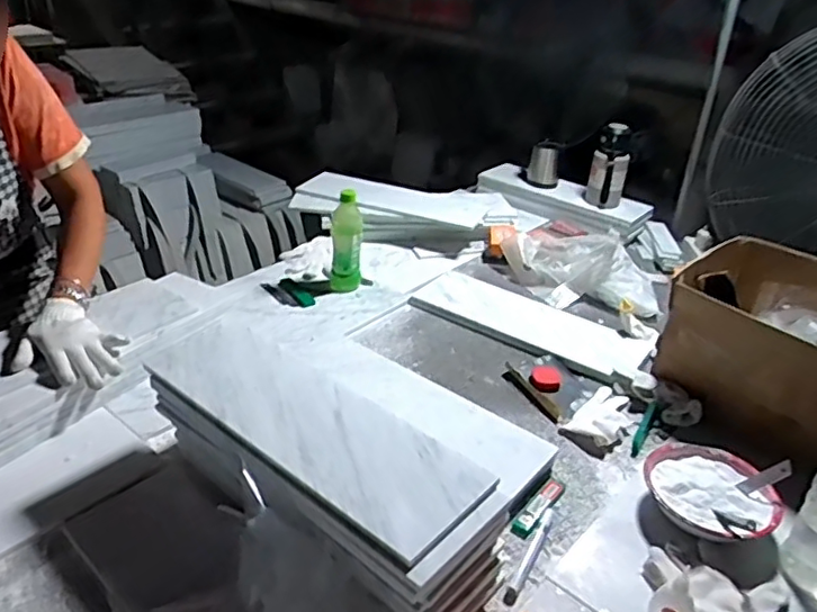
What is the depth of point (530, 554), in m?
0.829
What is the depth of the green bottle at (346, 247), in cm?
135.0
